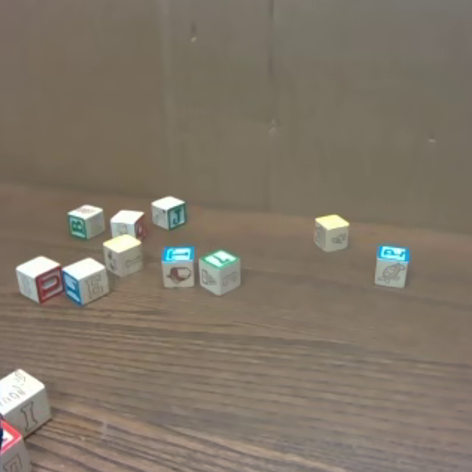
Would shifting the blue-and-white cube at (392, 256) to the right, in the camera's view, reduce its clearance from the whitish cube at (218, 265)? No.
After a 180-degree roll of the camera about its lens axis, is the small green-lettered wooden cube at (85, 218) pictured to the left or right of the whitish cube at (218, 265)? Right.
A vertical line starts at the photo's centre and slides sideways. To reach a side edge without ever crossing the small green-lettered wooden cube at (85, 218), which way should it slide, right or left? Right.
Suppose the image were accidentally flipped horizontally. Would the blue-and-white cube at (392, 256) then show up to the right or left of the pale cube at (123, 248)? Left.
